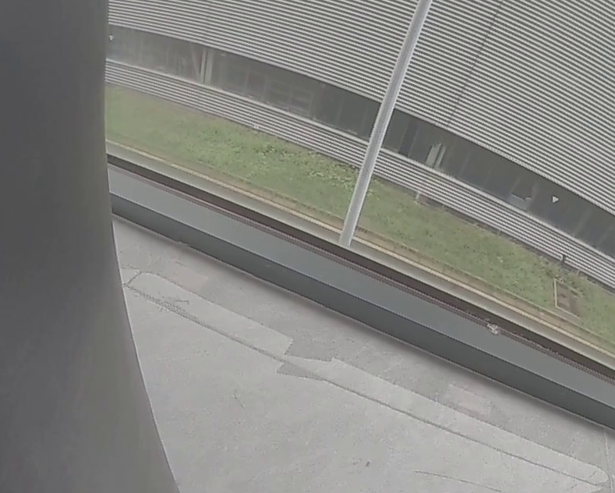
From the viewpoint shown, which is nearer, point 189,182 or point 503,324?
point 503,324

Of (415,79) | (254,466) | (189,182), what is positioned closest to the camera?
(254,466)

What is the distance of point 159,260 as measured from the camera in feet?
2.101

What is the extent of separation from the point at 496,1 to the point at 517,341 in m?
0.492

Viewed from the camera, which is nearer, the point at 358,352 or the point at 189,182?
the point at 358,352

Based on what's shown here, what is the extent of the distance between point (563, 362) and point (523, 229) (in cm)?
25.1

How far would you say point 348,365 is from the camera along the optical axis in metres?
0.543

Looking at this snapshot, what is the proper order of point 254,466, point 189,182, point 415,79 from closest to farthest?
1. point 254,466
2. point 415,79
3. point 189,182

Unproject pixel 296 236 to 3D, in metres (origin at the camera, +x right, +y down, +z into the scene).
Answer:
(-0.018, -0.016, 0.675)

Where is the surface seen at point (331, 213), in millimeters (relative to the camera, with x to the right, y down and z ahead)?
(36, -51, 638)

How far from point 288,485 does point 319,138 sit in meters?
0.452

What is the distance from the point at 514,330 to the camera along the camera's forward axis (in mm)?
594

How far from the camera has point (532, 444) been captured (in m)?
0.473

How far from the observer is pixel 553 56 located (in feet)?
1.336

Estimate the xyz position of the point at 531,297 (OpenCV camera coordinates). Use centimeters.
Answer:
(34.2, 7.1, 55.8)

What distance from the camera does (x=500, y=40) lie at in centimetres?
42.8

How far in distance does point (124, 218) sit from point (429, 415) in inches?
23.15

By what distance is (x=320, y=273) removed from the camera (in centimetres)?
62.3

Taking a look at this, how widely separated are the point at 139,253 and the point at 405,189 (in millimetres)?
418

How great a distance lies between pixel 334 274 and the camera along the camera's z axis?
626 millimetres

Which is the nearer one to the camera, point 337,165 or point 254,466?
point 254,466

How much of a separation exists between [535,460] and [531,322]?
225mm

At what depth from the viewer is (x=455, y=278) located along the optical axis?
1.980 ft
